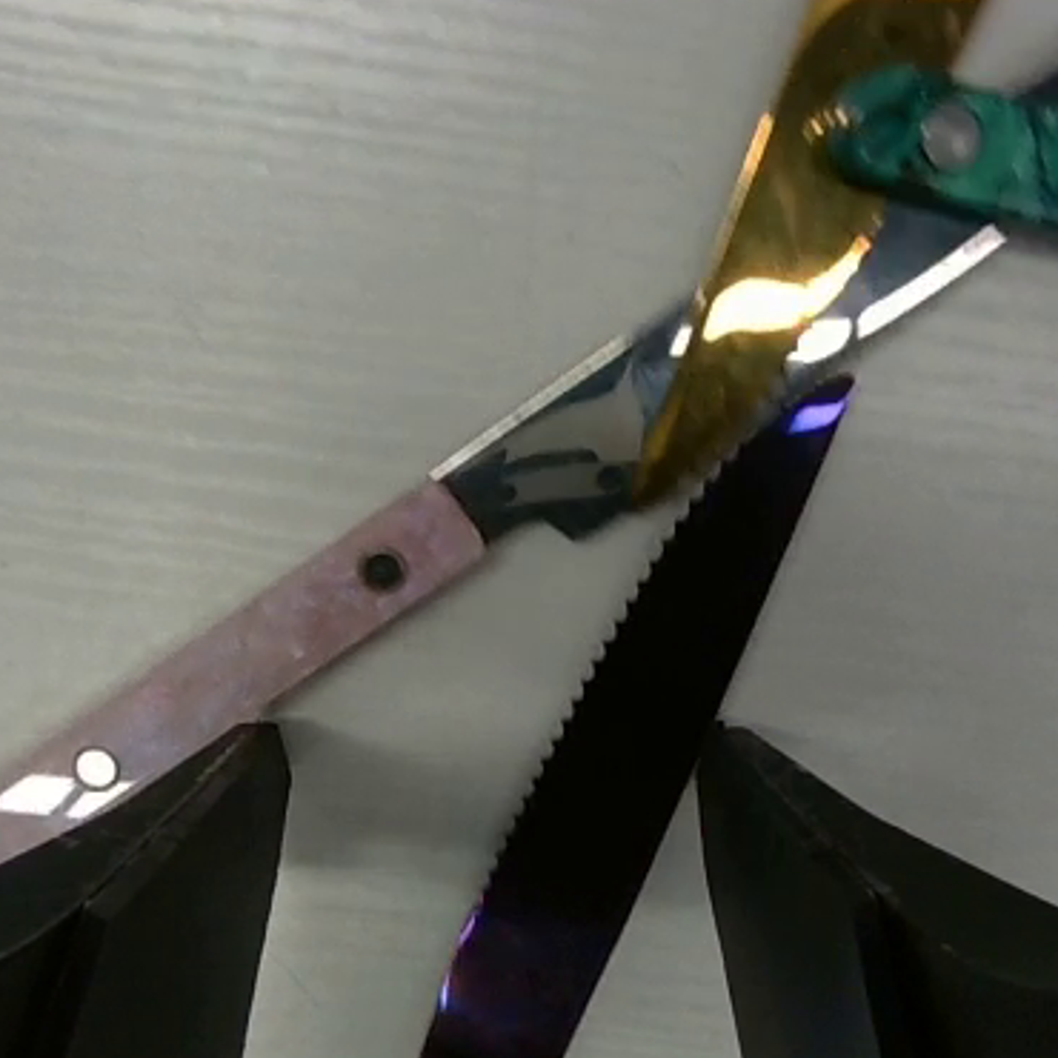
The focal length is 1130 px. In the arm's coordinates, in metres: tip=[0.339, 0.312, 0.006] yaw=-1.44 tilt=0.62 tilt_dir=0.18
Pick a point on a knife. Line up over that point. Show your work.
Knife: pixel (556, 467)
Spot straight below the gripper: (485, 749)
Gap right in the image ≈ 0.009 m
Gap up in the image ≈ 0.038 m
Image right, in the arm's axes = (cos(yaw), sin(yaw)) = (cos(-1.44), sin(-1.44)) = (0.130, -0.991)
Image up, in the arm's axes = (-sin(yaw), cos(yaw)) = (0.991, 0.130)
Move = gap right × image right + gap up × image up = 0.009 × (0.130, -0.991) + 0.038 × (0.991, 0.130) = (0.039, -0.004) m
Goal = tip + move = (0.339, 0.312) + (0.039, -0.004) = (0.378, 0.308) m
Length of the move = √(0.039² + (-0.004)²) = 0.039 m
Lined up before the move (within 0.02 m)? 0.039 ≥ 0.02, so no
